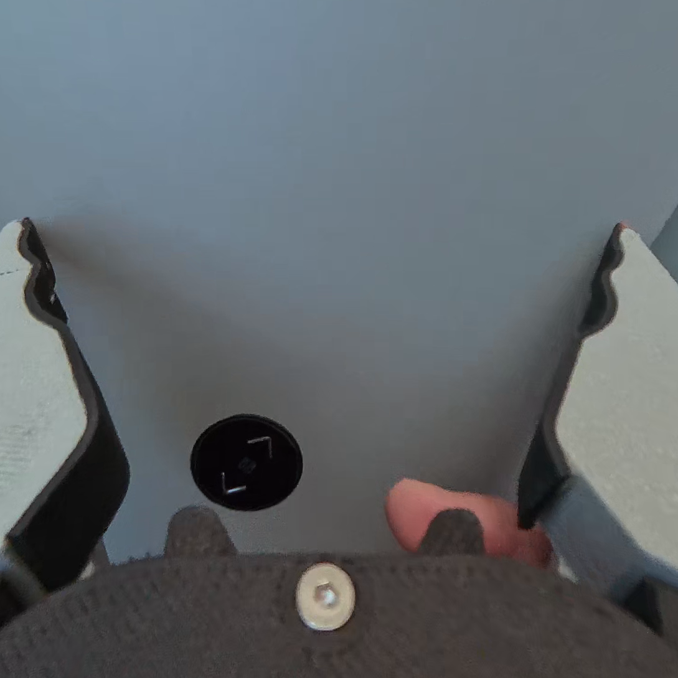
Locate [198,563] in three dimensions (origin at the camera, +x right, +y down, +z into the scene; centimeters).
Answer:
(-1.5, 2.2, 5.7)

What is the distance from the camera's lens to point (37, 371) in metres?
0.080

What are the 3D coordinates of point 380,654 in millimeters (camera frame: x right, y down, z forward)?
(4, 27, 52)

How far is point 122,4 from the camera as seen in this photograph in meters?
0.110

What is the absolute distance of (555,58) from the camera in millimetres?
122

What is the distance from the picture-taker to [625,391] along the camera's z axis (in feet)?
0.267

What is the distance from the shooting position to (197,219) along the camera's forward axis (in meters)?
0.135

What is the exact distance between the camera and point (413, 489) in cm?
13.2

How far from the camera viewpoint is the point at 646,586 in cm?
6.3

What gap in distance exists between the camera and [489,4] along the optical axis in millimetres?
115

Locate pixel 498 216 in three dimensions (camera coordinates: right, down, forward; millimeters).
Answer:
(45, -37, 139)

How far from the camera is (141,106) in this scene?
0.397 feet
